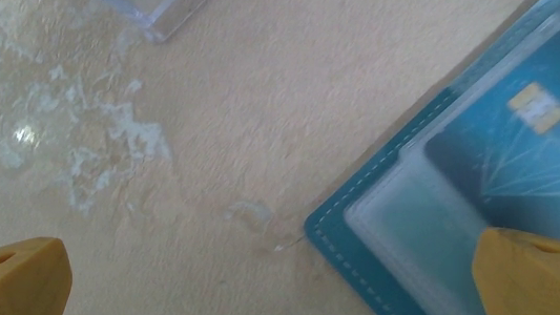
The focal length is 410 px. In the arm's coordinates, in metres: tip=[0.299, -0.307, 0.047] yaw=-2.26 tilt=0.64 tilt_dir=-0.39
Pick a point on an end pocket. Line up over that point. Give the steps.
End pocket: pixel (531, 156)
Spot straight below the gripper: (288, 231)
Error right in the image ≈ 0.064 m
Error up in the image ≈ 0.022 m
Image right, in the arm's axes = (cos(yaw), sin(yaw)) = (cos(-2.26), sin(-2.26)) = (-0.636, -0.772)
Image up, in the arm's axes = (-sin(yaw), cos(yaw)) = (0.772, -0.636)
Move = error right · image right + error up · image up = 0.064 · (-0.636, -0.772) + 0.022 · (0.772, -0.636) = (-0.024, -0.063) m
Target = tip + move = (0.299, -0.307) + (-0.024, -0.063) = (0.275, -0.370) m
Distance to move = √((-0.024)² + (-0.063)²) = 0.067 m
Lined up before the move (within 0.02 m)? 0.067 ≥ 0.02, so no
